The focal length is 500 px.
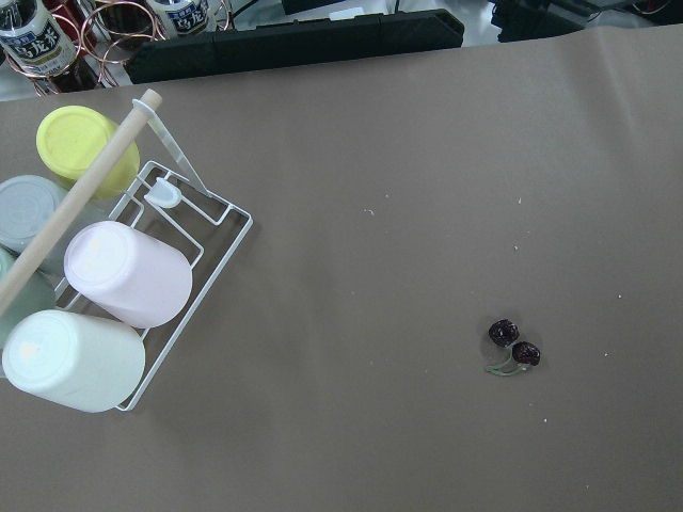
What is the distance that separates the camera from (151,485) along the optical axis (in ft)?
1.525

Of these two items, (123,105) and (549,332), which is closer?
(549,332)

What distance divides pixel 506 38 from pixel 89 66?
55.7 cm

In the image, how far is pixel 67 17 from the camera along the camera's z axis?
23.26 inches

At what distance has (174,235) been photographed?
1.726 feet

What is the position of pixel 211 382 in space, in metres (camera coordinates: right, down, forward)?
(-0.128, 0.122, 0.490)

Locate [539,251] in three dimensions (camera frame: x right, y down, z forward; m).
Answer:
(0.212, -0.008, 0.533)

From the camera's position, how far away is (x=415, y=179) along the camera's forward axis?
55.1 centimetres

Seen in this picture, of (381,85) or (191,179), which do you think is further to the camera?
(381,85)

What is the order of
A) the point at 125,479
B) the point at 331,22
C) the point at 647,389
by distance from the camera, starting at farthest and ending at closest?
the point at 331,22, the point at 647,389, the point at 125,479

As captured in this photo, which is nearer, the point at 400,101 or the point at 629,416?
the point at 629,416

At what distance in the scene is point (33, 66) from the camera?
549 mm

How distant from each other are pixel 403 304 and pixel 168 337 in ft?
0.792

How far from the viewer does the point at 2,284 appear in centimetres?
33.8

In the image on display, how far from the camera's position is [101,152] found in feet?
1.189

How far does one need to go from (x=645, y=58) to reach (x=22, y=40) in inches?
27.67

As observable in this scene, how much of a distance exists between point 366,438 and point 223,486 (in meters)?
0.141

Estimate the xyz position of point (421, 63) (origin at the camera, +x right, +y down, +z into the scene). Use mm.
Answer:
(94, -232, 589)

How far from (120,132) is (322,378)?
0.286m

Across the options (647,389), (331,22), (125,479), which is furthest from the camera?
(331,22)

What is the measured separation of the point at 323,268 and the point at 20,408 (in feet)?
1.066

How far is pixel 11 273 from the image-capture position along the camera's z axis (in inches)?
13.39

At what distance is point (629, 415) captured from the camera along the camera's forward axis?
0.491 meters
